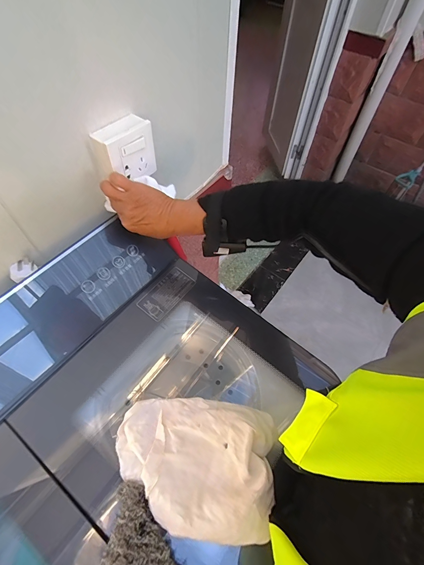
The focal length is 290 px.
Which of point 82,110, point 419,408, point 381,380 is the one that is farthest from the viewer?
point 82,110

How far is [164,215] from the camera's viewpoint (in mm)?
422

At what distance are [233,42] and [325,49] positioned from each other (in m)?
1.378

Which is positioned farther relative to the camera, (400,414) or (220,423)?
(220,423)

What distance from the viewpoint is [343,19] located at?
144.2cm

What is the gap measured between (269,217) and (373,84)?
1.814 meters

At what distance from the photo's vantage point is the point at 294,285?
1665 mm

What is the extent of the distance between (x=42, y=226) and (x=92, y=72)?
228mm

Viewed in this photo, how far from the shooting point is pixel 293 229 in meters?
0.357

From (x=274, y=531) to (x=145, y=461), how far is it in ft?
0.525

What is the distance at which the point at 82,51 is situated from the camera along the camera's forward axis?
1.197 feet

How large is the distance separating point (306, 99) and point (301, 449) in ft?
6.585

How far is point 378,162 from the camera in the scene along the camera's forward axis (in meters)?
2.029

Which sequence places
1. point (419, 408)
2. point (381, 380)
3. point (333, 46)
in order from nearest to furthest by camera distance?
point (419, 408) → point (381, 380) → point (333, 46)

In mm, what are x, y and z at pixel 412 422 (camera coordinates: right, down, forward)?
(126, 88, 181)

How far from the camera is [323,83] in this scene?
1.655m

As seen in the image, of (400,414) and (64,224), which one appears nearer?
(400,414)

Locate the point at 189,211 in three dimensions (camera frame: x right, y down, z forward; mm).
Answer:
(-32, -101, 412)

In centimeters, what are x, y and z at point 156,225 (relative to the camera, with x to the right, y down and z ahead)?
(-8.2, -8.5, 43.0)

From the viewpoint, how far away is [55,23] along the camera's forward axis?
32.4 centimetres

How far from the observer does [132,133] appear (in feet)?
1.397

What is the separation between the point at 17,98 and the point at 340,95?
72.83 inches
